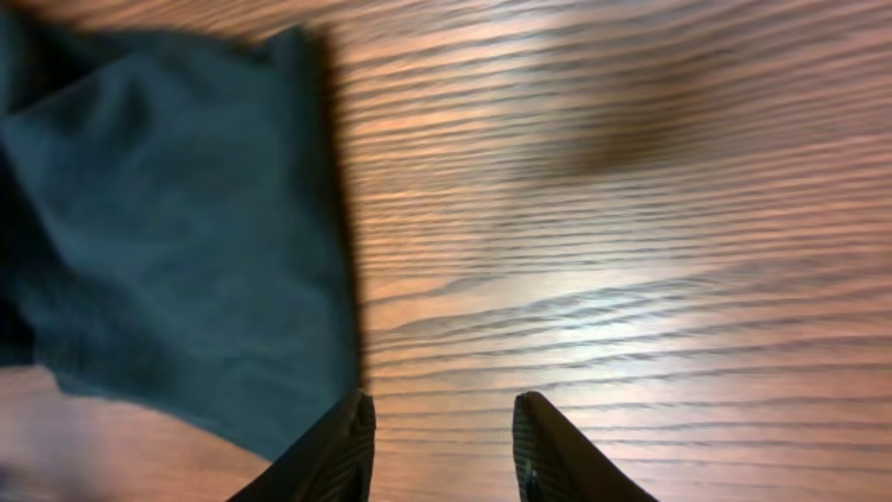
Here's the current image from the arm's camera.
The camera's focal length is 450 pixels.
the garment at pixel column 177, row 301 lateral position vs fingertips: Left 0.12 meters.
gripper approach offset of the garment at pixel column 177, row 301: 0.10 meters.
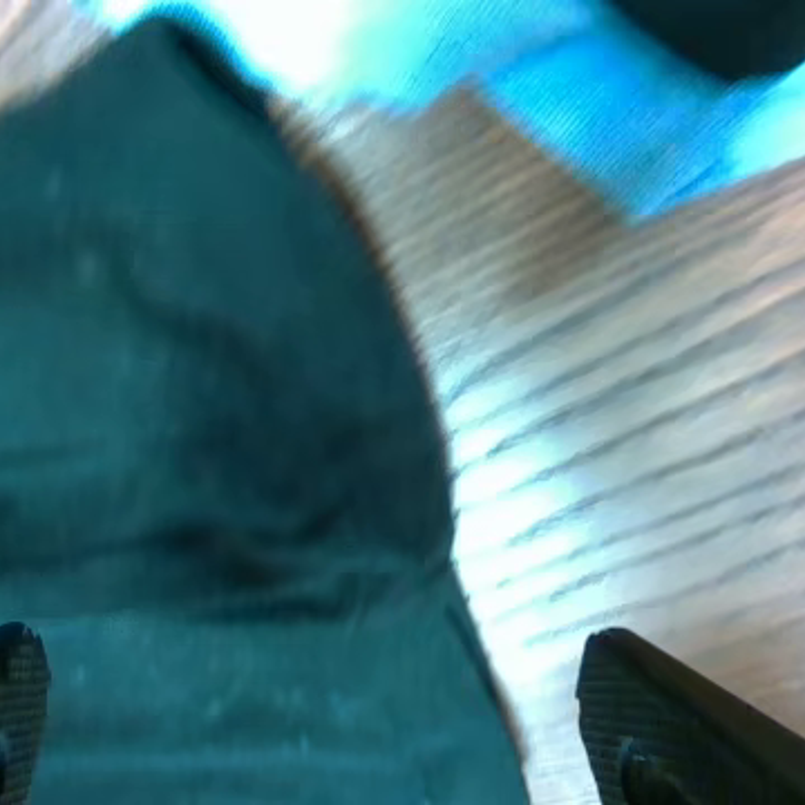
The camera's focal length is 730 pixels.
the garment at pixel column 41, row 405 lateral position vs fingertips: Left 0.06 meters.
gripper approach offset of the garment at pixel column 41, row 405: 0.07 meters.
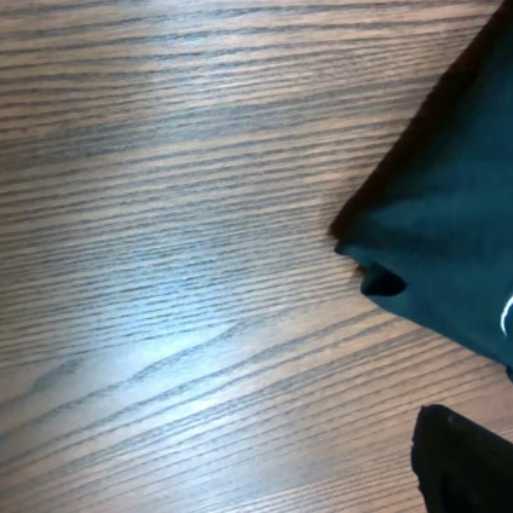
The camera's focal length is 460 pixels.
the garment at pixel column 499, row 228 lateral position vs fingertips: Right 0.12 meters.
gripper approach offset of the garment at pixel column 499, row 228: 0.10 meters.
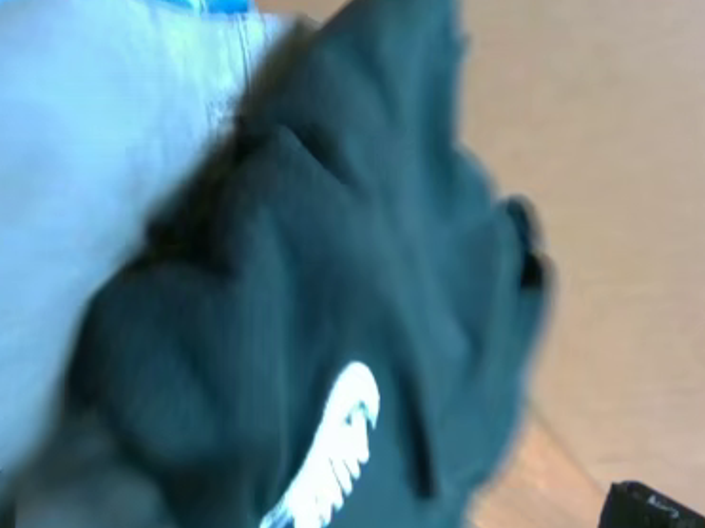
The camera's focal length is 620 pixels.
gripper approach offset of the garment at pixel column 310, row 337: 0.04 meters.
